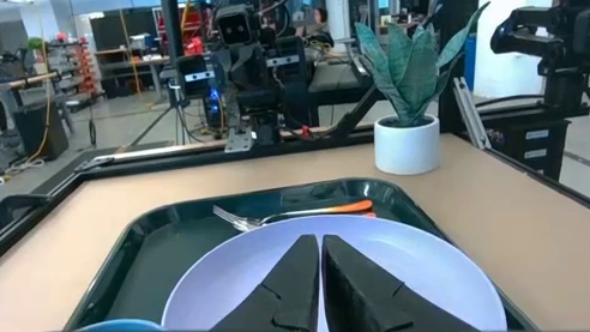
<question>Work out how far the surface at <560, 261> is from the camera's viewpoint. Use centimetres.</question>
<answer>37.9 cm.</answer>
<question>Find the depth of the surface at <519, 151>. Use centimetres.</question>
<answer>82.4 cm.</answer>
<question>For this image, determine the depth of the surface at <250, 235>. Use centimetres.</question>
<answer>39.1 cm.</answer>
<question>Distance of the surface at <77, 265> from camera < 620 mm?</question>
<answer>Yes.</answer>
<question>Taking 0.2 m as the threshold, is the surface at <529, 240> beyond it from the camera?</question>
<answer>Yes.</answer>
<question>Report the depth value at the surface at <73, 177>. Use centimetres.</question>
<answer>74.5 cm.</answer>
